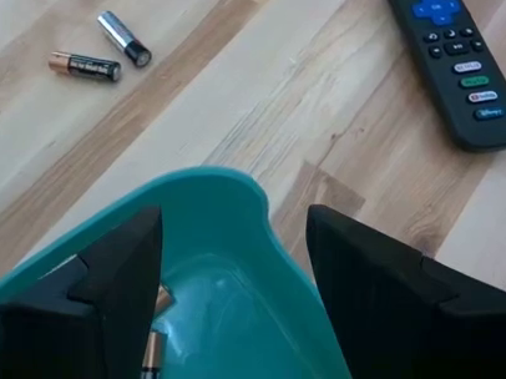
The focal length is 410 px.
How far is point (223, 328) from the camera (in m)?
0.203
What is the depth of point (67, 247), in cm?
14.7
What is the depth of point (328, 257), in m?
0.088
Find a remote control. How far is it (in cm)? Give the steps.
Location: (454, 55)
Endpoints: (420, 73), (485, 41)
Span in pixels = sqrt((485 - 420)^2 + (73 - 41)^2) = 72 px
Real span ≈ 4.2 cm
Depth = focal length * real span / span in pixels = 410 * 4.2 / 72 = 23.9 cm
